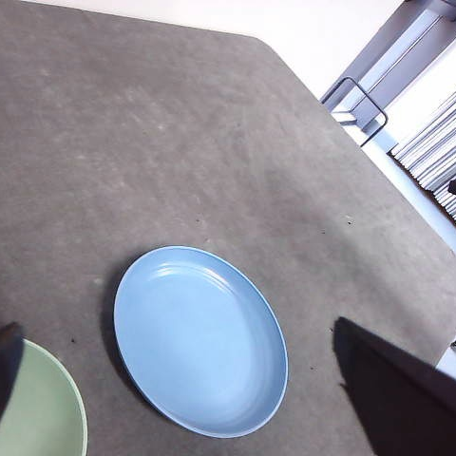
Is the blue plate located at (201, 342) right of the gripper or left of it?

right

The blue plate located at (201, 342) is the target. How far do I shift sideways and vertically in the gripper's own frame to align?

2.1 centimeters right and 19.4 centimeters down

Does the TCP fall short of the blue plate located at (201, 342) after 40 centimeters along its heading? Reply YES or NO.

NO

